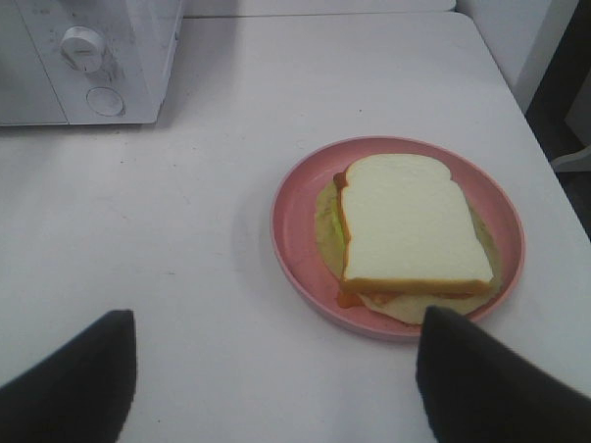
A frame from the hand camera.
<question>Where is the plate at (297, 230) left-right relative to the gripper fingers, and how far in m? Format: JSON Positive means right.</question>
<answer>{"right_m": 0.023}</answer>
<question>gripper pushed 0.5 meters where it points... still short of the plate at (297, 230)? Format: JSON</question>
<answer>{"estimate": false}</answer>
